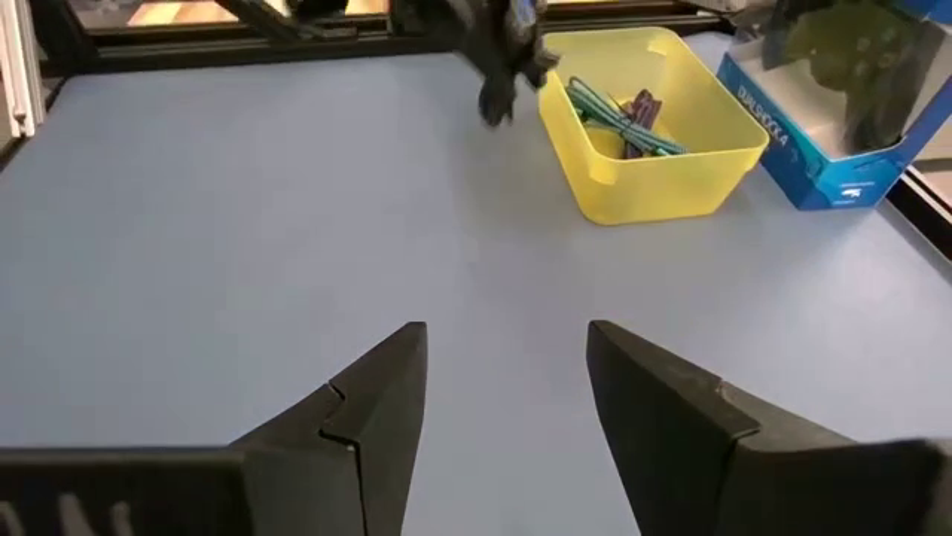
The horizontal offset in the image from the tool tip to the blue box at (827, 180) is 24.6 cm right.
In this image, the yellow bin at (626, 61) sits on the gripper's right.
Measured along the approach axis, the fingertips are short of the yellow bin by 37.8 cm.
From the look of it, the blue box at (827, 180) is 34.6 cm from the camera.
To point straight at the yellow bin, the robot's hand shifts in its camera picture up.
